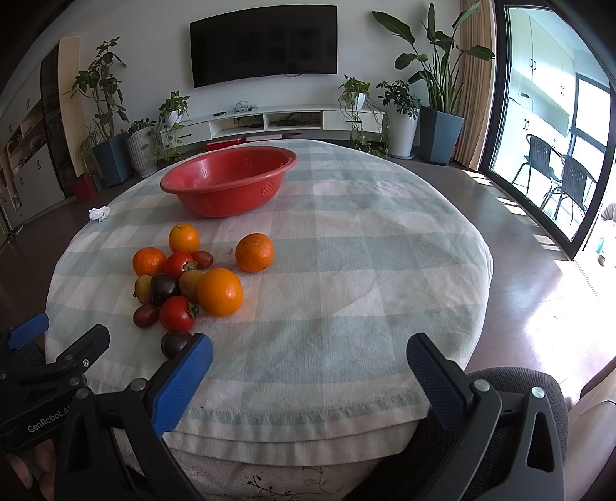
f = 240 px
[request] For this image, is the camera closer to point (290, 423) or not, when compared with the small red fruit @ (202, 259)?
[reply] yes
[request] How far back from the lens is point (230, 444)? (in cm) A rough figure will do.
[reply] 11 centimeters
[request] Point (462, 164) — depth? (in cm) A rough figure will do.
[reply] 198 centimeters
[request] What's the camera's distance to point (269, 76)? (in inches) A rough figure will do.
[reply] 65 inches
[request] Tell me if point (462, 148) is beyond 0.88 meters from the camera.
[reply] yes
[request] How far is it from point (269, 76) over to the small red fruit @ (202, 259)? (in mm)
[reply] 2300 millimeters
